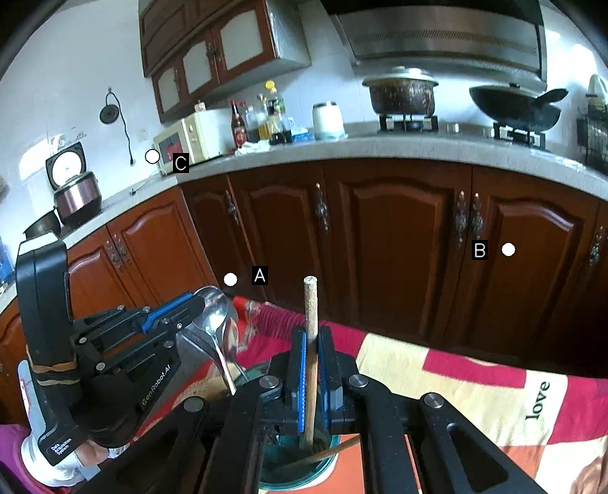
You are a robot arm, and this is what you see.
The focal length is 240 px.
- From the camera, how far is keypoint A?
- About 124.3 cm.
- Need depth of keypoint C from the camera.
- About 135.0 cm from the camera.
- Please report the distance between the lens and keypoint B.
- Looks like 45.7 cm.
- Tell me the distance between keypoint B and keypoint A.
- That's roughly 121.7 cm.
